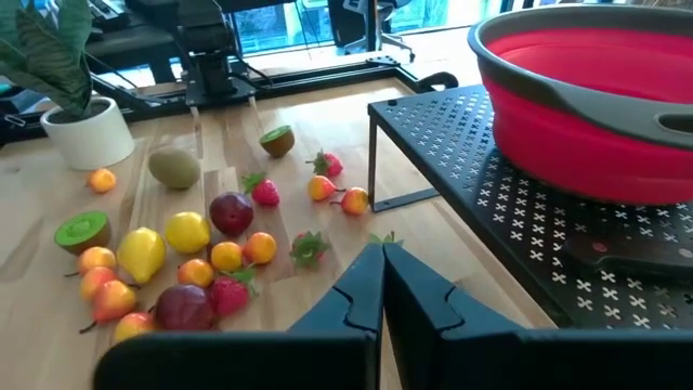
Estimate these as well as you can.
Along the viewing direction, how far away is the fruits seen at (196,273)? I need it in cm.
32.8
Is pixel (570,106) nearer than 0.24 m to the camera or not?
yes
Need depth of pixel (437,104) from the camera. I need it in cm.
33.6
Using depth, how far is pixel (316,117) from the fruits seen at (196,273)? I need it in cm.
37.5
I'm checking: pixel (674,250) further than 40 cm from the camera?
no
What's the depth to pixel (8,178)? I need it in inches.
20.0
